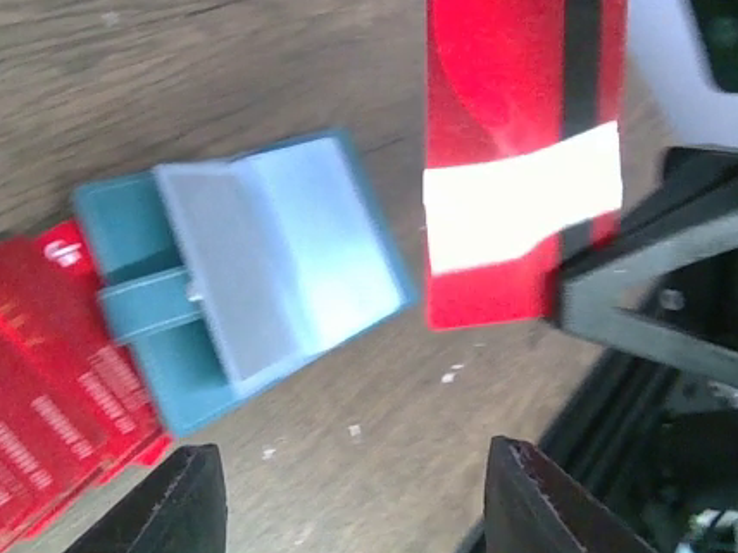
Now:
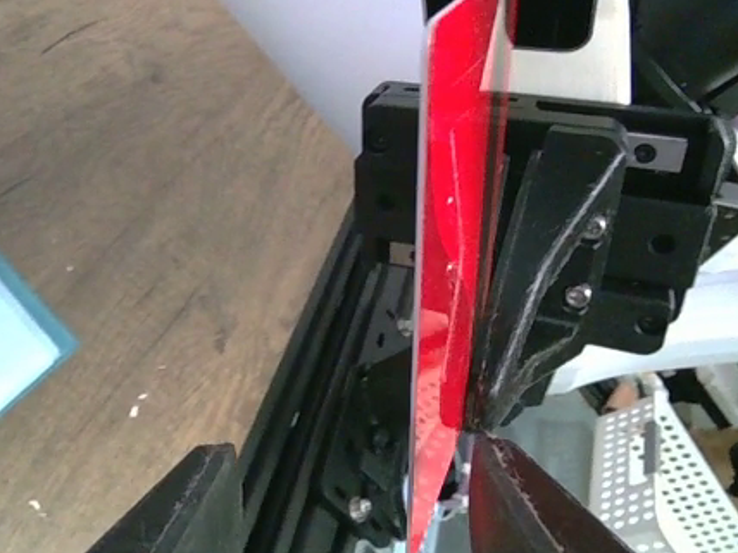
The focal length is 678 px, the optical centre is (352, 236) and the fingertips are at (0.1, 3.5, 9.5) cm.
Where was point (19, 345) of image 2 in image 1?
[377, 284]
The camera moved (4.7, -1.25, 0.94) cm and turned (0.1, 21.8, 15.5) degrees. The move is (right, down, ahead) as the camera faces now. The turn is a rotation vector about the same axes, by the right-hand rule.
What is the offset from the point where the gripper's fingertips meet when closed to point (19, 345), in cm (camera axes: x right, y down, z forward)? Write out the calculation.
In image 1: (377, 284)
Lens distortion: small
Without the rotation = (377, 284) rotated by (-0.1, -21.8, -15.5) degrees = (126, 315)
Disparity in x = 126 - 19 = 107 px
Pixels from centre = 126 - 352 = -226 px
Depth = (focal length × move right - pixels from centre × move ahead) / disparity = (678 × 4.7 - (-226) × 0.94) / 107 = (3186.6 - (-212.44)) / 107 = 3399.04 / 107 = 31.8 cm
Right of the camera = (x - centre x) × depth / focal length = (19 - 352) × 31.8 / 678 = -15.6 cm
Down from the camera = (y - centre y) × depth / focal length = (345 - 236) × 31.8 / 678 = 5.1 cm
Offset = (right, down, depth) - fingertips = (-15.6, 5.1, 31.8) - (0.1, 3.5, 9.5) = (-15.7, 1.6, 22.3) cm
Between the fingers? no
